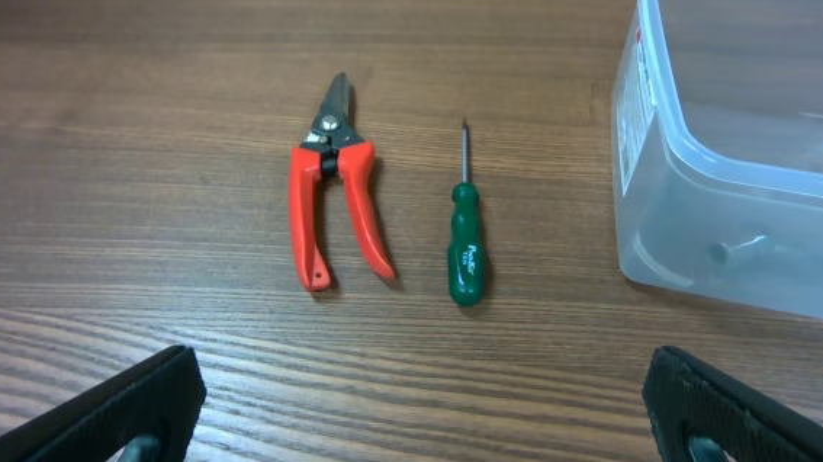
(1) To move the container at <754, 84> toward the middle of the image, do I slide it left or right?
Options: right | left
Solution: left
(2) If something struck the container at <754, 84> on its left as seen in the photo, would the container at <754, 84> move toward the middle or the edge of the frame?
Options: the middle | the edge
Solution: the edge
